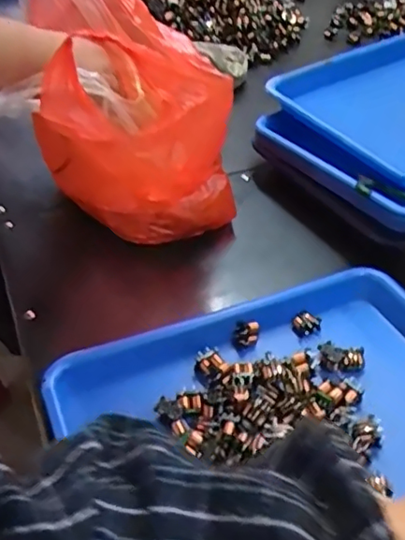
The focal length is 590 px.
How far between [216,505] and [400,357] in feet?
1.422

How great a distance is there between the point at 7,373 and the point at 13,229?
3.350 feet

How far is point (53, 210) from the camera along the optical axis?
682 mm

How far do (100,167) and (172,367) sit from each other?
0.663 feet

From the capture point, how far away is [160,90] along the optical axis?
1.538 ft

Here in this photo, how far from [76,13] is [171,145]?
10.54 inches

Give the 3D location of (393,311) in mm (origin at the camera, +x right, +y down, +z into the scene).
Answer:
(182, 39, 558)

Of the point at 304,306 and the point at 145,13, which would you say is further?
the point at 145,13

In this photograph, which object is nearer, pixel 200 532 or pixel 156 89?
pixel 200 532

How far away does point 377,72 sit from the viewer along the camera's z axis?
2.627 ft

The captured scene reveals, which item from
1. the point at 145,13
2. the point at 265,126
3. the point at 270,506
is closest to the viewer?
the point at 270,506

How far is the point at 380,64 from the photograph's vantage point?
0.808 m

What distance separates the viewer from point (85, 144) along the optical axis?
54.4cm

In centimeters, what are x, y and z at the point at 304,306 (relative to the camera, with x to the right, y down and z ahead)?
(9.6, 3.4, 55.0)

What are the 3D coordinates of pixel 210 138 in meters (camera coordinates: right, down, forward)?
(0.008, -0.119, 0.536)

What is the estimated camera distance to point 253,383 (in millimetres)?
483

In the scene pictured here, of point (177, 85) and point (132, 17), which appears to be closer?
point (177, 85)

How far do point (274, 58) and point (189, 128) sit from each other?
533 millimetres

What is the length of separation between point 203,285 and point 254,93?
35.7 centimetres

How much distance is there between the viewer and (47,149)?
61.1 cm

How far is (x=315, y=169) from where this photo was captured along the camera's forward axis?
610mm

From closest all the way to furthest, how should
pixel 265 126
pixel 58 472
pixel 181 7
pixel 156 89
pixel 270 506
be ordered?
pixel 270 506
pixel 58 472
pixel 156 89
pixel 265 126
pixel 181 7

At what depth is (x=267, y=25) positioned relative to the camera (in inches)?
38.33
